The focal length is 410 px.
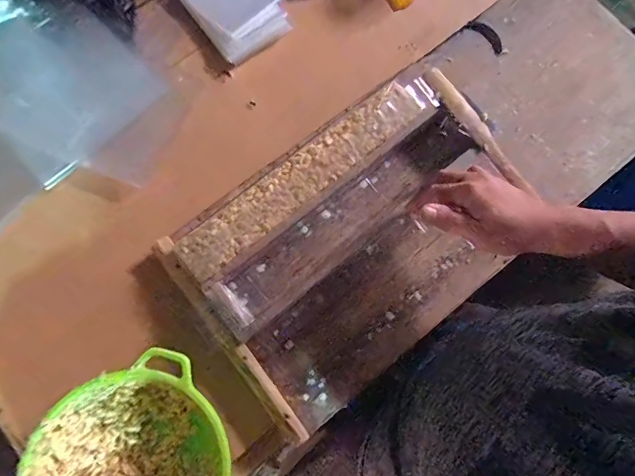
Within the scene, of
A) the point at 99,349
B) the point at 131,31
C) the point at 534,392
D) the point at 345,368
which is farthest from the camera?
the point at 131,31

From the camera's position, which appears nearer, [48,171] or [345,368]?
[345,368]

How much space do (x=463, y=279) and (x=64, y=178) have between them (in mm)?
565

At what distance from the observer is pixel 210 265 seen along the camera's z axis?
0.509 meters

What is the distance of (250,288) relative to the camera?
1.769 feet

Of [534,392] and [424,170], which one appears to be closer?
[534,392]

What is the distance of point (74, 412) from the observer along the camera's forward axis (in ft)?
1.503

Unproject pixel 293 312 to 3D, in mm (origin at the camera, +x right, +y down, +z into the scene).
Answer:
(-31, 96, 526)

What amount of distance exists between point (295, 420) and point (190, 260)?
23.4 cm

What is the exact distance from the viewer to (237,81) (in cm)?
64.0

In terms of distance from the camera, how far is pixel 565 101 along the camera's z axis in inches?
22.88

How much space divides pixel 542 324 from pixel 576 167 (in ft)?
1.074

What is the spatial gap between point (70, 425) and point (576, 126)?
0.749 m

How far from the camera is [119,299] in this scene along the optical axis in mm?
597

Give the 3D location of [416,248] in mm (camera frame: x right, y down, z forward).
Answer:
(134, 15, 546)

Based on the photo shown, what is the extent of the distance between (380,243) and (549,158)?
267 millimetres

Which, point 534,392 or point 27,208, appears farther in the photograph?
point 27,208

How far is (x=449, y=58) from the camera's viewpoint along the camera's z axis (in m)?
0.600

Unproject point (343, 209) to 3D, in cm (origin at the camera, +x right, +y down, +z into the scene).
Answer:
(3.5, -3.8, 55.7)

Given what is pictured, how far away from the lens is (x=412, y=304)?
1.734ft

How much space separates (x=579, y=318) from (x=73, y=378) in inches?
23.05

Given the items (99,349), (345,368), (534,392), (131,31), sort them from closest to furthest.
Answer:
(534,392) < (345,368) < (99,349) < (131,31)

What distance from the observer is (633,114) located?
0.569 m
